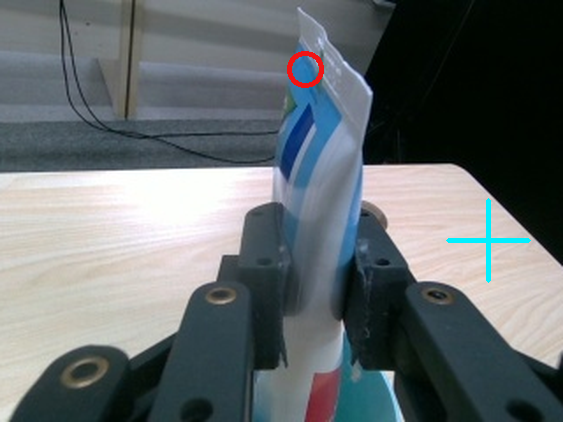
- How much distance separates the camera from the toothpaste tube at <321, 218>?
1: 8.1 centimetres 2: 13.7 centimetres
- 1
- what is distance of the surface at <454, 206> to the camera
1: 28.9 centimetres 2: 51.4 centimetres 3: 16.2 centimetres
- 2
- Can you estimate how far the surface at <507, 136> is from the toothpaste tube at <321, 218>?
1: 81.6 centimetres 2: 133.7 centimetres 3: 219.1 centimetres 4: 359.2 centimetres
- 2
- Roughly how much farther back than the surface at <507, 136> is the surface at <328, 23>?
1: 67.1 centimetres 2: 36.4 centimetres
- 2
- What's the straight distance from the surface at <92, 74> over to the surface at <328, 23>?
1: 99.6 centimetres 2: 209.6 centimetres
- 1
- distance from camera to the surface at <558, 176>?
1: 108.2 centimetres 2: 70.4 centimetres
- 1
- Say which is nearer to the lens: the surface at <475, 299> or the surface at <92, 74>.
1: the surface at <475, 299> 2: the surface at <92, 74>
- 1
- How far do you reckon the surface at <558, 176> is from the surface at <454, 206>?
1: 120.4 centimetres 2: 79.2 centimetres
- 2
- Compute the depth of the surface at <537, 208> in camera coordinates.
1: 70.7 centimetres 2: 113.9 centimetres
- 2
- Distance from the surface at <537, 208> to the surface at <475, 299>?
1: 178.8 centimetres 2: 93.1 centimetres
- 2
